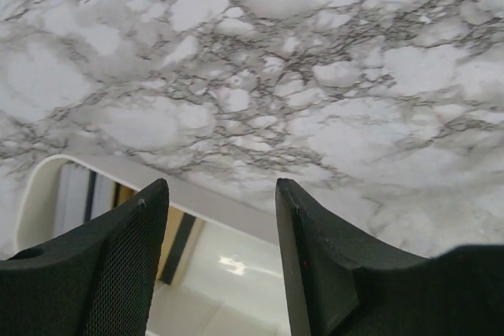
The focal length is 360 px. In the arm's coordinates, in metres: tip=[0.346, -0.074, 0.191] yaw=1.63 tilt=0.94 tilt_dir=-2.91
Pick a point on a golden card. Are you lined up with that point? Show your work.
Golden card: pixel (176, 224)
Going straight down, the gripper lands at: (275, 170)
Gap right in the image: about -0.090 m
Gap up in the image: about -0.050 m
Image right, in the arm's axes = (cos(yaw), sin(yaw)) = (cos(1.63), sin(1.63)) = (-0.059, 0.998)
Image up, in the arm's axes = (-sin(yaw), cos(yaw)) = (-0.998, -0.059)
Move = gap right * image right + gap up * image up = -0.090 * (-0.059, 0.998) + (-0.050) * (-0.998, -0.059) = (0.055, -0.087) m
Goal = tip + move = (0.346, -0.074) + (0.055, -0.087) = (0.401, -0.161) m
Length of the move = sqrt(0.055^2 + (-0.087)^2) = 0.103 m
Lined up (within 0.02 m)? 0.103 >= 0.02, so no
